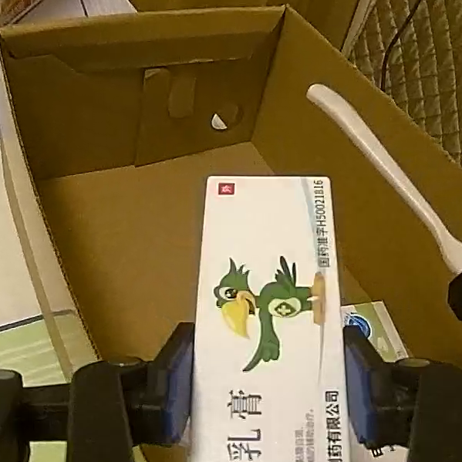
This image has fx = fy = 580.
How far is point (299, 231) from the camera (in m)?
0.160
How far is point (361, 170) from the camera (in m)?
0.372
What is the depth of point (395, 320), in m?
0.371
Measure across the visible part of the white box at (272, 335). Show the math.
Real size ≈ 3.6 cm
Edge pixels: (195, 335), (341, 335)
Apparent size = 341 - 195 = 146 px
